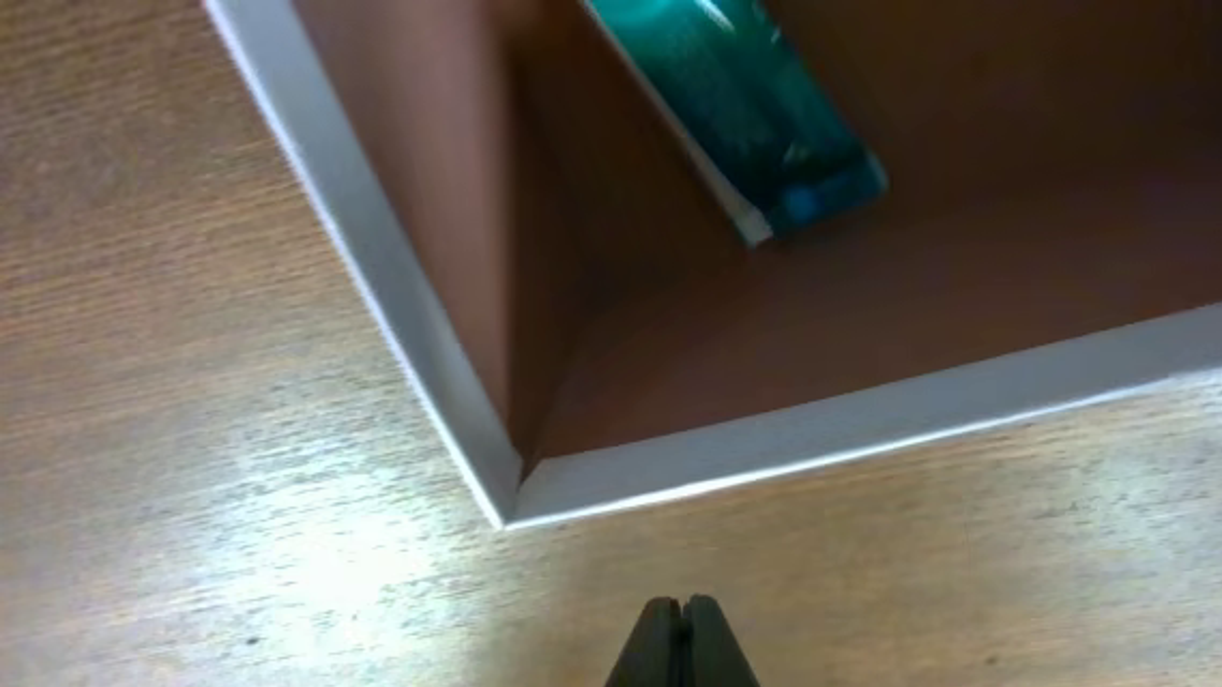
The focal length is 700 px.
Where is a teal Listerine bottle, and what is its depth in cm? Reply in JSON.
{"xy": [789, 168], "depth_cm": 15.4}
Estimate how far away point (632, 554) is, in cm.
20.9
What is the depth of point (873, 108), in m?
0.149
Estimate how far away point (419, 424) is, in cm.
19.1
